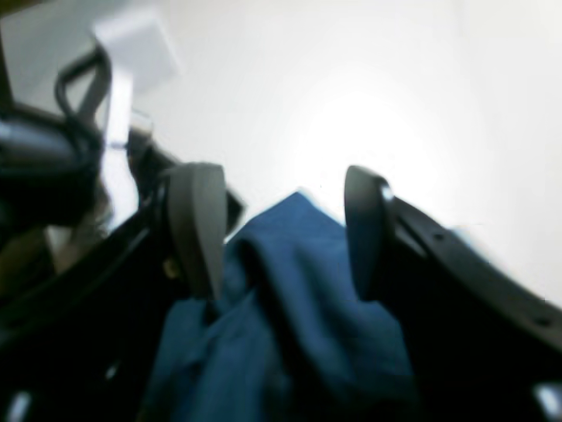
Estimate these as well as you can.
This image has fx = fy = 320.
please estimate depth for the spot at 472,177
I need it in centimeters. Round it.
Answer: 27
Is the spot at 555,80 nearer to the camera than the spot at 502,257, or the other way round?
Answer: spot at 502,257
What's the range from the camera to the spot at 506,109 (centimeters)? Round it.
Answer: 30
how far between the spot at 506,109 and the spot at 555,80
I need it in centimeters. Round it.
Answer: 8
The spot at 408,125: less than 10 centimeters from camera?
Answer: No.
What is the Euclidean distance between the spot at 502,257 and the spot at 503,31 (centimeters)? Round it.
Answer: 28
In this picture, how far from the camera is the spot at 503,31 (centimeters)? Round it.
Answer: 36
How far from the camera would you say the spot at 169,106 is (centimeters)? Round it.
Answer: 30
